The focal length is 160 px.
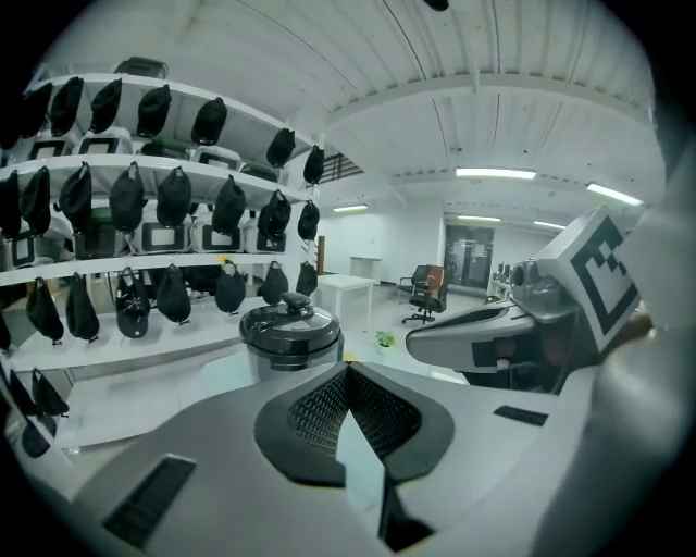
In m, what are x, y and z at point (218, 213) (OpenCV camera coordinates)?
(-0.575, -0.307, 0.608)

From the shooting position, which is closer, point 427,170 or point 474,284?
point 427,170

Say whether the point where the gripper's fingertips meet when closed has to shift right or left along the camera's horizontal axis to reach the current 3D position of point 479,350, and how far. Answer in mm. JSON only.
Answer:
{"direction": "right", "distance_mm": 77}

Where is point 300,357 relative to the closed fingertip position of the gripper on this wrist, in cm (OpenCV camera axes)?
(-9.7, 10.0, 19.8)

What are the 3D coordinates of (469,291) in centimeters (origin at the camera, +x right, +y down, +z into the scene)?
(373.3, 29.2, 427.9)

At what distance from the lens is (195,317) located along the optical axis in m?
0.796

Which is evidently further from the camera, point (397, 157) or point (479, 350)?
point (397, 157)

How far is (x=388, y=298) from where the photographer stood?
4031mm

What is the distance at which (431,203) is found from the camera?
381.1 cm

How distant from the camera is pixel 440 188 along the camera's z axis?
3.199 m

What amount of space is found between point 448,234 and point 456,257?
73.7 cm

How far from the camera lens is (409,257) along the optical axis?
13.804 feet

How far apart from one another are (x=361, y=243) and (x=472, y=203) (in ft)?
10.980

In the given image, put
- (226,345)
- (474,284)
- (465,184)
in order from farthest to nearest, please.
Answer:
(474,284) > (465,184) > (226,345)

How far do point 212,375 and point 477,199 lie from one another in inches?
207.14

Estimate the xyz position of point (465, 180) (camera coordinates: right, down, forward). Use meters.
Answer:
(2.340, -1.967, 2.475)

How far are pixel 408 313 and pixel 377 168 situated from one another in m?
2.893

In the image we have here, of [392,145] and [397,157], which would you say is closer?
[392,145]

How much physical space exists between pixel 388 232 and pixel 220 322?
4.429 metres

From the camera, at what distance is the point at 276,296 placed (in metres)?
0.920

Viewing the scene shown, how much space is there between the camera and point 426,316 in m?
2.674

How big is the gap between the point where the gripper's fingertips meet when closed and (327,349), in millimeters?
272

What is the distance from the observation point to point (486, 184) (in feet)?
8.054

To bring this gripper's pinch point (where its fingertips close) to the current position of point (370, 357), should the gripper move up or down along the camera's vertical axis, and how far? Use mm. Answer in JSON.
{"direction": "down", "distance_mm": 257}

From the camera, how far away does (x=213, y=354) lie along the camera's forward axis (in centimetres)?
105.8

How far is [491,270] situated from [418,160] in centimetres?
384.2

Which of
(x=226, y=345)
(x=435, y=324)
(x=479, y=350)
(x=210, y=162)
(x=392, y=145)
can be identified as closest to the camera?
(x=479, y=350)
